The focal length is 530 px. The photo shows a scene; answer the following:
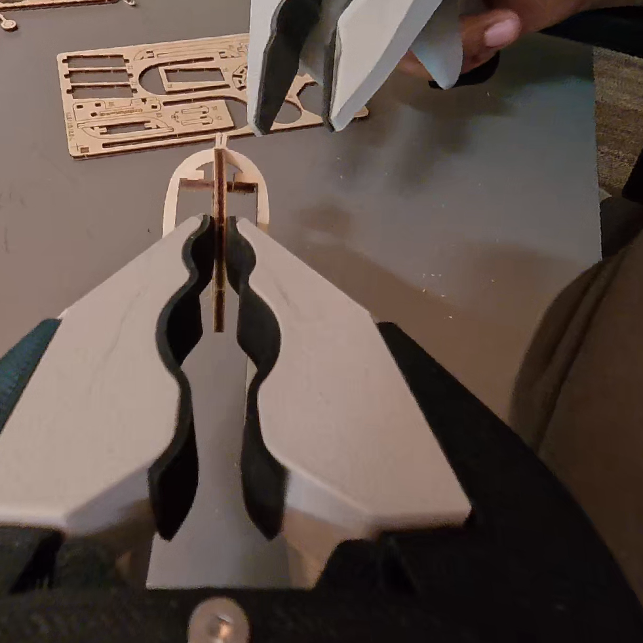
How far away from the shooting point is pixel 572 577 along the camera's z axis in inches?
2.66

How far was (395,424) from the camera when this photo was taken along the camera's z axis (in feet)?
0.27

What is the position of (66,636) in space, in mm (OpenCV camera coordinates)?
(-24, 29, 49)

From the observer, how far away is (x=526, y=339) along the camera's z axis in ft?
0.81

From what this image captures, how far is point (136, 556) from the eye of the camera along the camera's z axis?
7.4 centimetres

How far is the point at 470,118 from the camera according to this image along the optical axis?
0.32 m

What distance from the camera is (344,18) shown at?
13.9 centimetres

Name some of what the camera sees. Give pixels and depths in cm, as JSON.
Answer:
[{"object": "small wooden sub-assembly", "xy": [217, 188], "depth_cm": 13.5}]

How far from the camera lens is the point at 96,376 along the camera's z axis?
0.261ft

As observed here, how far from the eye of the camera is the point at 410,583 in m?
0.06
